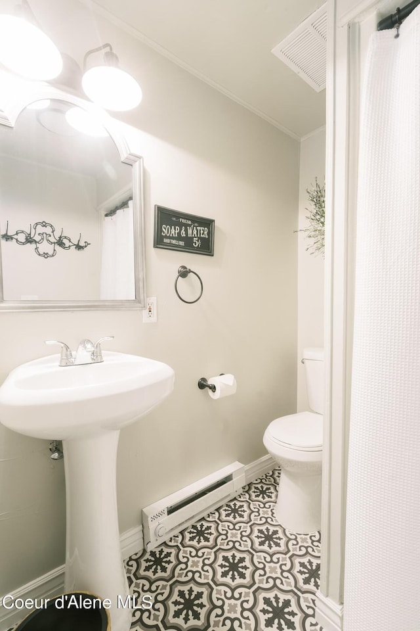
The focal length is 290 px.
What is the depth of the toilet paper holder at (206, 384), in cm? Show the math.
Opposite edges: (198, 380), (222, 375)
Real size ≈ 14.0 cm
Size in the image = √((222 - 198)² + (380 - 375)²) = 25 px
Depth = focal length · real size / size in the image = 290 · 14.0 / 25 = 162.4 cm
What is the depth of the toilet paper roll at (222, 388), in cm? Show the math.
Opposite edges: (208, 383), (236, 383)
Real size ≈ 15.5 cm
Size in the image = 236 - 208 = 28 px
Depth = focal length · real size / size in the image = 290 · 15.5 / 28 = 160.5 cm
